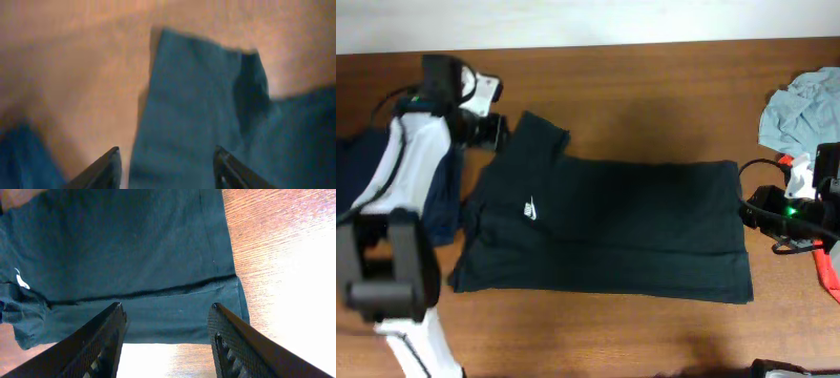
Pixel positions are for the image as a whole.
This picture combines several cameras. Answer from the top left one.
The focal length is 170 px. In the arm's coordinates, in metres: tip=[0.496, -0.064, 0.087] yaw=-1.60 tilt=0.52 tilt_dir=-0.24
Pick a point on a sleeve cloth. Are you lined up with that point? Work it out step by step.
Sleeve cloth: pixel (194, 105)
Spot straight below the gripper: (157, 129)
Gap right in the picture ≈ 0.041 m
Gap up in the picture ≈ 0.028 m
Picture right, in the arm's axes = (cos(yaw), sin(yaw)) = (cos(-1.60), sin(-1.60)) = (-0.029, -1.000)
Picture up, in the arm's axes = (-sin(yaw), cos(yaw)) = (1.000, -0.029)
Move = gap right × picture right + gap up × picture up = 0.041 × (-0.029, -1.000) + 0.028 × (1.000, -0.029) = (0.027, -0.042) m
New position = tip + move = (0.496, -0.064) + (0.027, -0.042) = (0.523, -0.106) m
Distance to move = √(0.027² + (-0.042)²) = 0.050 m
Lined up (within 0.02 m)? 0.050 ≥ 0.02, so no
